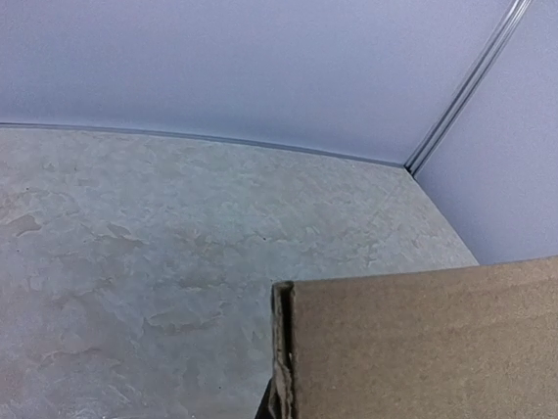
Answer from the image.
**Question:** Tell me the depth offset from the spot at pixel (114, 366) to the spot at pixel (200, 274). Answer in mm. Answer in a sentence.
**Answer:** The distance from the camera to the spot at pixel (200, 274) exceeds that to the spot at pixel (114, 366) by 112 mm.

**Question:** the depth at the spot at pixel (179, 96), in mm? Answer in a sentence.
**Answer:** The spot at pixel (179, 96) is at a depth of 530 mm.

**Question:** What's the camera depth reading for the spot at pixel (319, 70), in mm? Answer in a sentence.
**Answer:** The spot at pixel (319, 70) has a depth from the camera of 584 mm.

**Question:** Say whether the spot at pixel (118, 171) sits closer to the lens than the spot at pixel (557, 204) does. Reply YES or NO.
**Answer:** YES

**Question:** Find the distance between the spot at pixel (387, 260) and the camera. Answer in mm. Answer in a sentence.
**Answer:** From the lens, the spot at pixel (387, 260) is about 516 mm away.

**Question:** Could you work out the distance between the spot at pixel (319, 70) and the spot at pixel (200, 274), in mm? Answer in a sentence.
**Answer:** The 3D distance between the spot at pixel (319, 70) and the spot at pixel (200, 274) comes to 416 mm.

